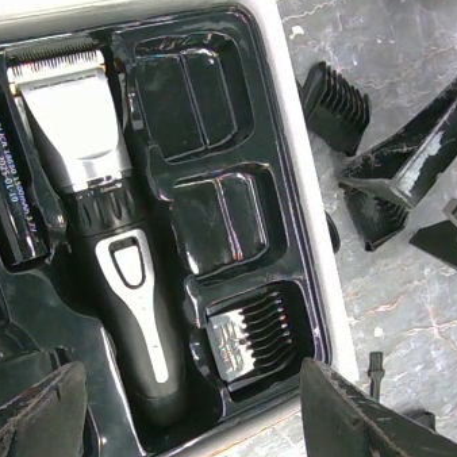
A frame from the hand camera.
Operator: How broad is the hair clipper? Round it. Reply in plain English.
Robot: Somewhere near 3 centimetres.
Operator: How long is the hair clipper, as best you can tell? Round it. Reply in plain English.
Robot: About 18 centimetres, I think.
Operator: Give me the range from the camera to the hair clipper. Round it. Reply in plain English.
Robot: Somewhere near 23 centimetres.
